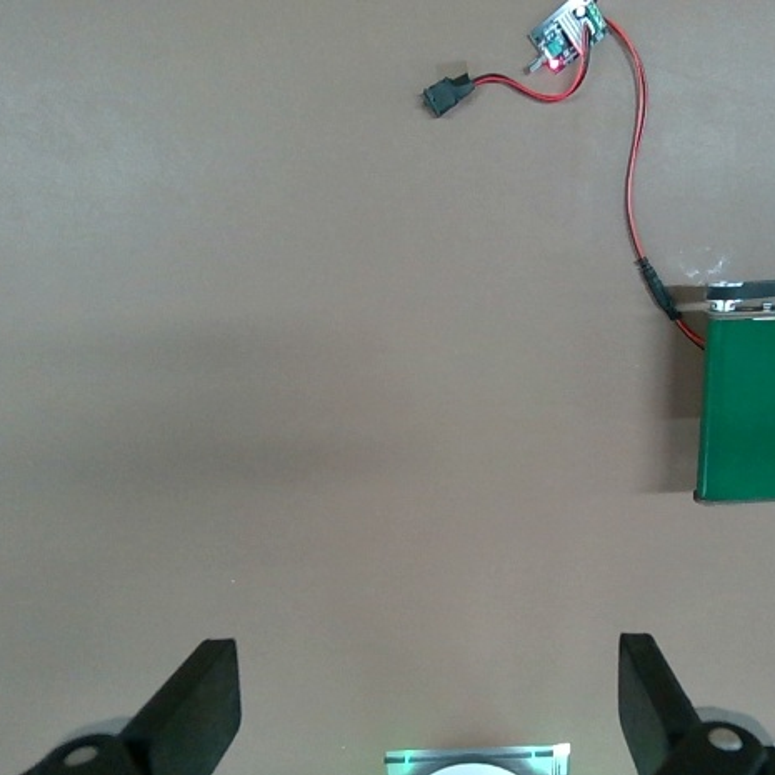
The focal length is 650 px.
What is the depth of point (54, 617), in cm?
61.8
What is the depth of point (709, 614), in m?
0.637
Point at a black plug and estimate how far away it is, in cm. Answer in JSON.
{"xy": [447, 92], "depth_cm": 48.6}
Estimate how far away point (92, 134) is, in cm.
49.8
